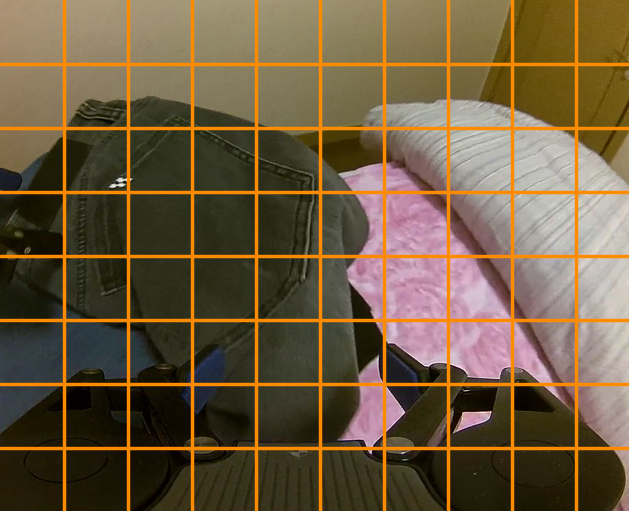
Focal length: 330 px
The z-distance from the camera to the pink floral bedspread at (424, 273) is 46.5 centimetres.
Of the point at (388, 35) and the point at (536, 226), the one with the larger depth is the point at (388, 35).
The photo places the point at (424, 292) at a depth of 44.8 centimetres.
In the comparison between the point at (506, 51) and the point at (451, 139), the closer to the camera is the point at (451, 139).
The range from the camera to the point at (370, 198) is 52.9 centimetres.
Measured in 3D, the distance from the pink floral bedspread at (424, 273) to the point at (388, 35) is 128.9 centimetres.
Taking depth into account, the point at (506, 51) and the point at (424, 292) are 193.8 centimetres apart.
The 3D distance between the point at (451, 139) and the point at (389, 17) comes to 106.2 centimetres.
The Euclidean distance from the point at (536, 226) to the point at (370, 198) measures 26.6 centimetres.
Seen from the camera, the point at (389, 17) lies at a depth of 116.3 centimetres.
